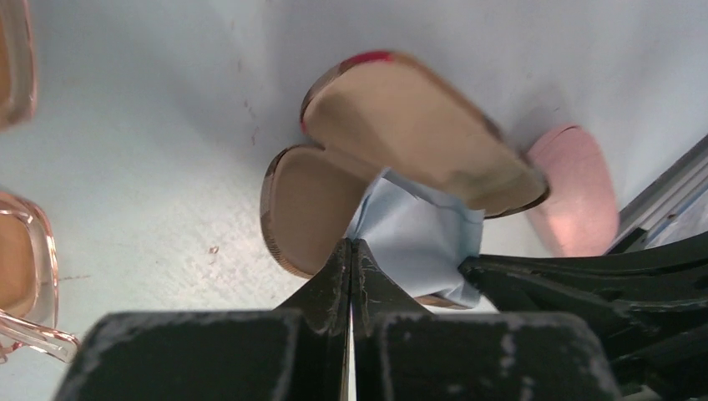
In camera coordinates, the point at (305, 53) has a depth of 15.5 cm.
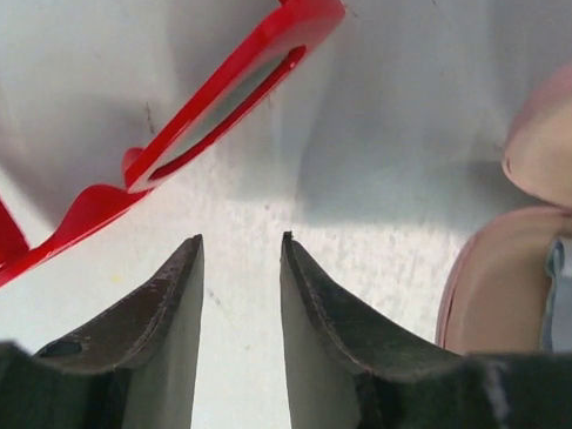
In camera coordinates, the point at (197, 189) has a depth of 16.4 cm.
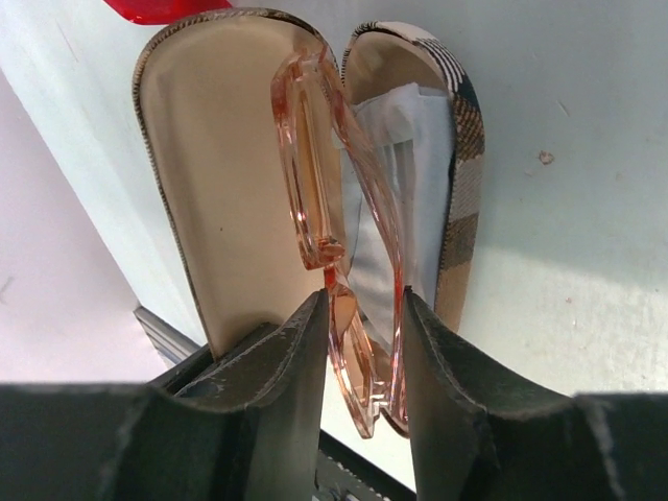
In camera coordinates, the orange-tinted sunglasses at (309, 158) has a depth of 15.6 cm.
